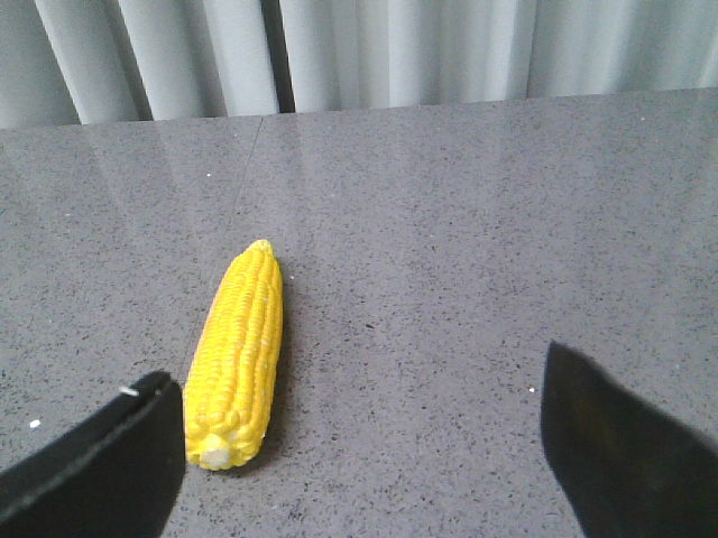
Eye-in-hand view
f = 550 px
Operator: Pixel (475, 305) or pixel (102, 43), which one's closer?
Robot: Pixel (475, 305).
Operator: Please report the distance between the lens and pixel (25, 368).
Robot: 36.9 cm.
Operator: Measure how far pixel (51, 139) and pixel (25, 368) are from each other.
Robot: 37.2 cm.
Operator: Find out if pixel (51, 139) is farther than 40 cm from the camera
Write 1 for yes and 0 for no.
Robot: 1
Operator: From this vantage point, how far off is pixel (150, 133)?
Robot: 63.9 cm.
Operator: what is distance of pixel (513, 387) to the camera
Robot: 33.3 cm.
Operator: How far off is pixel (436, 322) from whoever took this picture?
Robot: 37.8 cm.
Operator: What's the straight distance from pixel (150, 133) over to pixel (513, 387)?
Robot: 50.1 cm.
